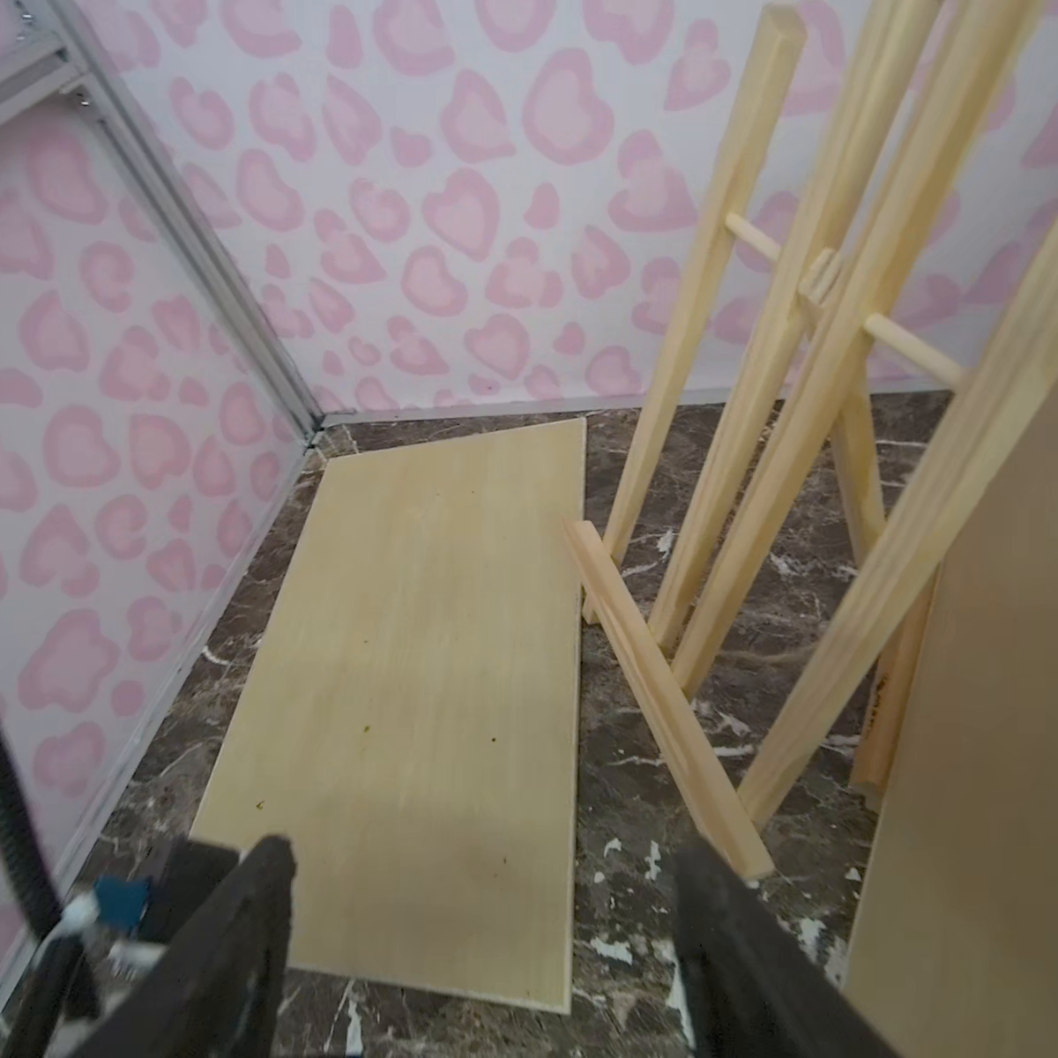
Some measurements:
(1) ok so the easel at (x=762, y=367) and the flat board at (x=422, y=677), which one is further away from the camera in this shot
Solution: flat board
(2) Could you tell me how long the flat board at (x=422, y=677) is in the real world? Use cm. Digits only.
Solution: 45.1
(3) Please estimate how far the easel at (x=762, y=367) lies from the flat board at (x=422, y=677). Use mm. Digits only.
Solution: 331
